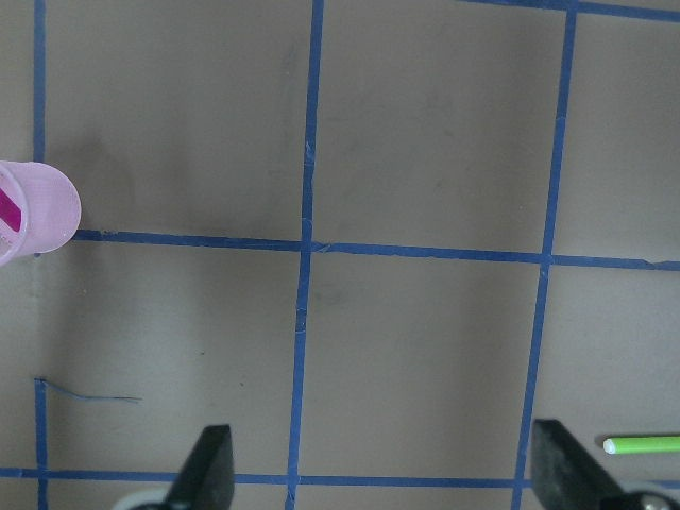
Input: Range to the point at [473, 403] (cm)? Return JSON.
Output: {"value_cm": 50.7}
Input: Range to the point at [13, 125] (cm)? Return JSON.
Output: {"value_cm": 44.1}
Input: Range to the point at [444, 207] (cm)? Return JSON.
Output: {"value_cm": 47.9}
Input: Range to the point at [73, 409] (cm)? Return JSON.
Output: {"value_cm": 47.8}
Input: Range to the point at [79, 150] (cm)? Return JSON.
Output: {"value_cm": 44.8}
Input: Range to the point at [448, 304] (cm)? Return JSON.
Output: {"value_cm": 49.1}
